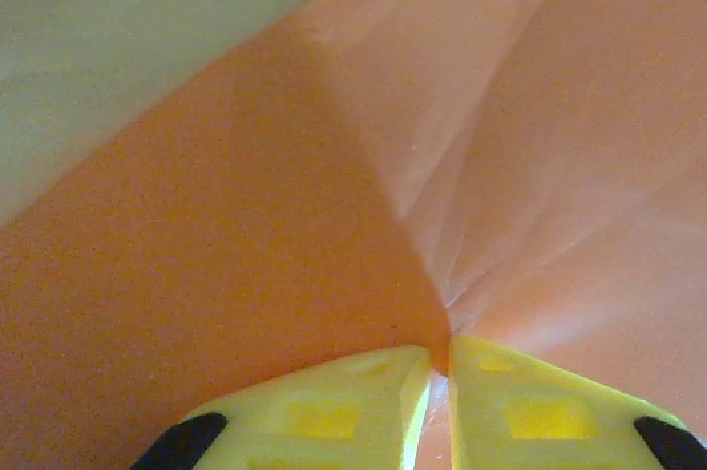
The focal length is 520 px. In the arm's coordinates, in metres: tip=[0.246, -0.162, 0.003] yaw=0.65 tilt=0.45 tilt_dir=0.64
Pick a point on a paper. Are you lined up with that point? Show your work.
Paper: pixel (600, 152)
Going straight down, the gripper lands at: (428, 362)
Gap right in the image ≈ 0.028 m
Gap up in the image ≈ 0.039 m
Image right, in the arm's axes = (cos(yaw), sin(yaw)) = (cos(0.65), sin(0.65)) = (0.796, 0.605)
Image up, in the arm's axes = (-sin(yaw), cos(yaw)) = (-0.605, 0.796)
Move = gap right × image right + gap up × image up = 0.028 × (0.796, 0.605) + 0.039 × (-0.605, 0.796) = (-0.001, 0.048) m
New position = tip + move = (0.246, -0.162) + (-0.001, 0.048) = (0.245, -0.114) m
Distance to move = √((-0.001)² + 0.048²) = 0.048 m
Lined up (within 0.02 m)? 0.048 ≥ 0.02, so no
